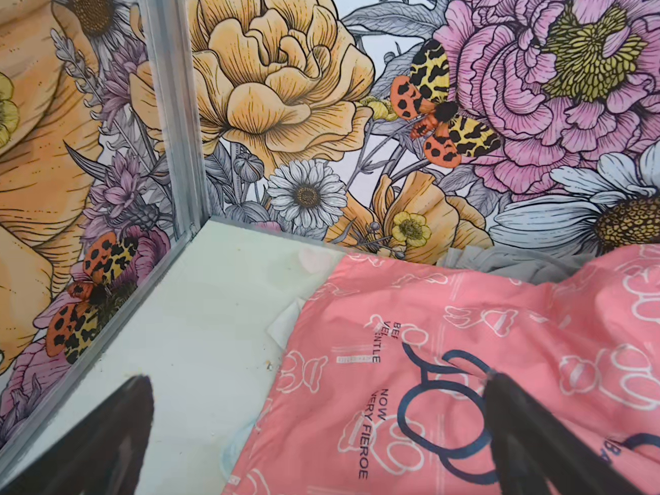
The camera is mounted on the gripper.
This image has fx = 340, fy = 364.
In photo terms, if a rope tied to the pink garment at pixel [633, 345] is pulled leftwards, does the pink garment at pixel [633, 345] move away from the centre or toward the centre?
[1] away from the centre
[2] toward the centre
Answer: 2
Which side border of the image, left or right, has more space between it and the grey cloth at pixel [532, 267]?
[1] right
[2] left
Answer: 2
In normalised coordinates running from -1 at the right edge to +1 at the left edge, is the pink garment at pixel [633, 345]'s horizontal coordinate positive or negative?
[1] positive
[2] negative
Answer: 2
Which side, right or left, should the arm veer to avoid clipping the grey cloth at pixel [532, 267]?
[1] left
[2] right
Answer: 1
